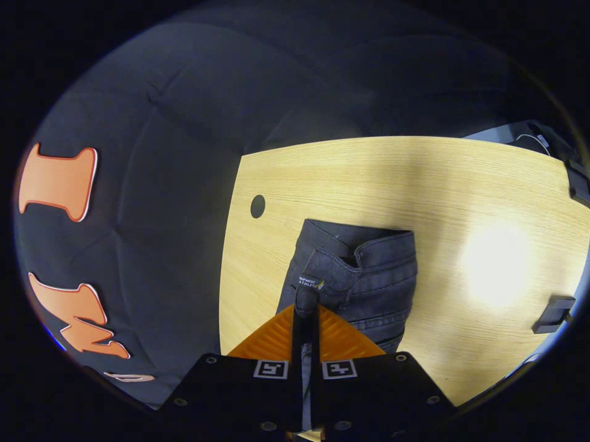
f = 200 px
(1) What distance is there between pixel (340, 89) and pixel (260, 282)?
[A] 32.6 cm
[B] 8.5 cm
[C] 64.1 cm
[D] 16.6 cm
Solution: [C] 64.1 cm
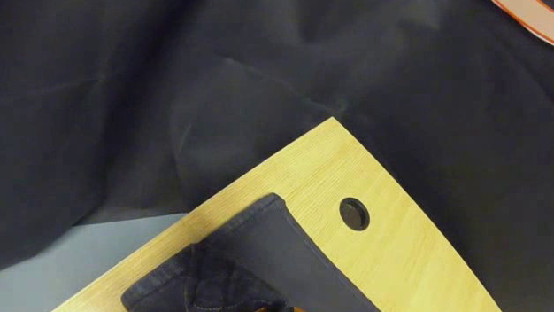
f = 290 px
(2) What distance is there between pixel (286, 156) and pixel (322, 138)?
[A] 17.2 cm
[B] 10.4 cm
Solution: [B] 10.4 cm
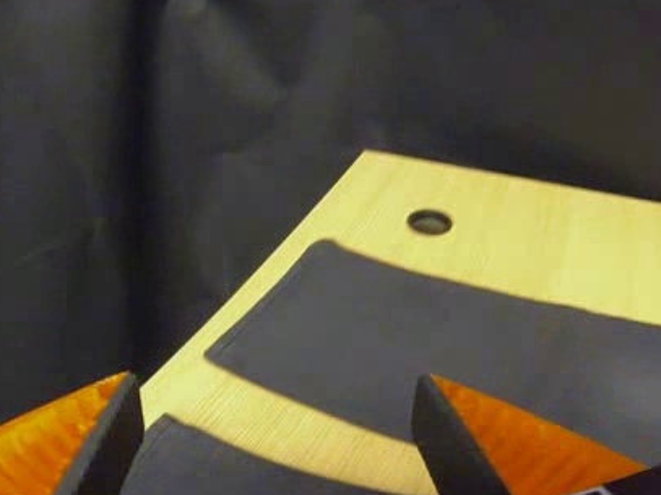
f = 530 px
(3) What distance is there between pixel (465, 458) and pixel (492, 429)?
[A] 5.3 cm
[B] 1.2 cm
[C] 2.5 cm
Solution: [B] 1.2 cm
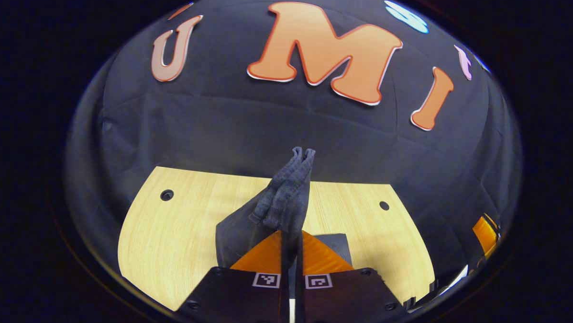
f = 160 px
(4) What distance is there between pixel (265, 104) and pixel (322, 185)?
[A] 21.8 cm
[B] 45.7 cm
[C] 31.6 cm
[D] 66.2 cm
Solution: [B] 45.7 cm
